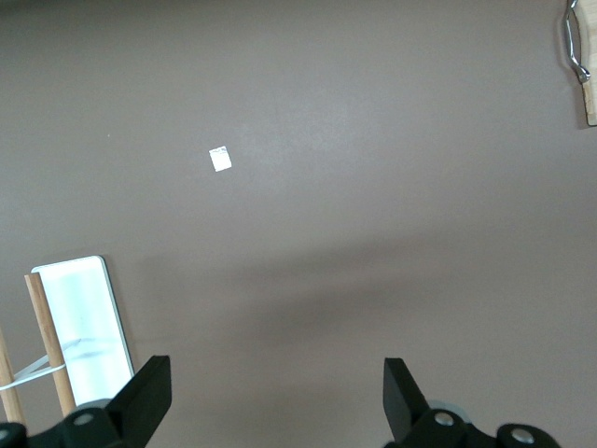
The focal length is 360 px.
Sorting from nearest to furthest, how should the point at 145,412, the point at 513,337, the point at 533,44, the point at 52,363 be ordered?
the point at 145,412
the point at 52,363
the point at 533,44
the point at 513,337

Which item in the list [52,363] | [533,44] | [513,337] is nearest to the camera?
[52,363]

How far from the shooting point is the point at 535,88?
0.491 meters

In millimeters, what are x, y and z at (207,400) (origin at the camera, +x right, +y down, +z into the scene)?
(-142, 262, 545)

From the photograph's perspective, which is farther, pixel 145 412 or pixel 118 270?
pixel 118 270

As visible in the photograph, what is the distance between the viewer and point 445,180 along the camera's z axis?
19.91 inches

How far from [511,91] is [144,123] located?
51.1cm

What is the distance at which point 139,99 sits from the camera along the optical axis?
1.642ft

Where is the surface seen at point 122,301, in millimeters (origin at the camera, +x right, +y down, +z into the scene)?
(-264, 108, 531)

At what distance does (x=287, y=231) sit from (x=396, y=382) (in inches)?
15.57

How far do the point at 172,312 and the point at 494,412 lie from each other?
0.505 metres

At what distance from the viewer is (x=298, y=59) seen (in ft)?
1.613

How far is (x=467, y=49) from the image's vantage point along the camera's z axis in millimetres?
487

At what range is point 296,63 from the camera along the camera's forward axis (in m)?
0.493

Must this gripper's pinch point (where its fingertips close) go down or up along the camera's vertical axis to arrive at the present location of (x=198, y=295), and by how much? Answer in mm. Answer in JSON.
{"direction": "down", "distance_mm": 36}

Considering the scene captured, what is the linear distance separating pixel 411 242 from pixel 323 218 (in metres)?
0.131

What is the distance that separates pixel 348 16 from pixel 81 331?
590 mm

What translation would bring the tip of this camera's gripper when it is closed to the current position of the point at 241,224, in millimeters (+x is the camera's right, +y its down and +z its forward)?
(-76, -67, 352)

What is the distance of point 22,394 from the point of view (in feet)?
1.798

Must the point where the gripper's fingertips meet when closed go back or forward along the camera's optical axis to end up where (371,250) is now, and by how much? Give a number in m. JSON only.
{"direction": "forward", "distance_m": 0.353}

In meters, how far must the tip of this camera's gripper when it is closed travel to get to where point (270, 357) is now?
0.396

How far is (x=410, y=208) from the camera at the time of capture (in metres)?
0.510

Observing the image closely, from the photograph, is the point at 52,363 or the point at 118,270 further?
the point at 118,270

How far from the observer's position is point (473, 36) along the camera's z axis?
0.485m

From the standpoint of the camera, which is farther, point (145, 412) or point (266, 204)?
point (266, 204)

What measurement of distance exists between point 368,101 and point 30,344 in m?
0.613

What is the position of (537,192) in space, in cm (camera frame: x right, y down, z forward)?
(33.3, -5.0, 50.5)
